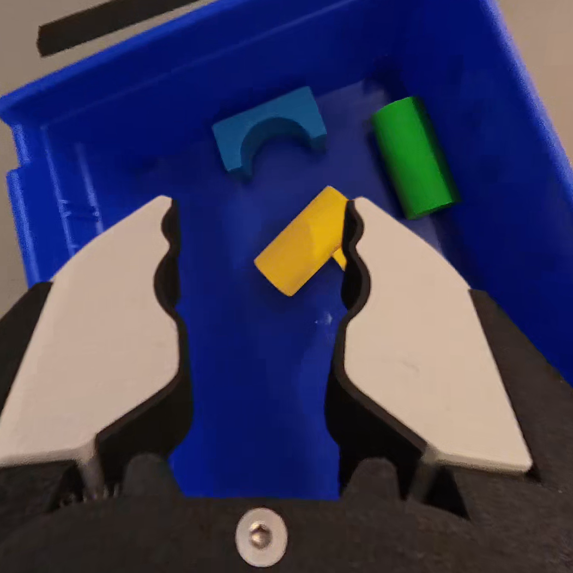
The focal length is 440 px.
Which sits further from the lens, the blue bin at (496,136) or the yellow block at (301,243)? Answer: That's the yellow block.
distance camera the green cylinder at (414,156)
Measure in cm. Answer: It's roughly 22.7 cm from the lens.
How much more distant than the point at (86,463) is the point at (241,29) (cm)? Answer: by 12.1 cm
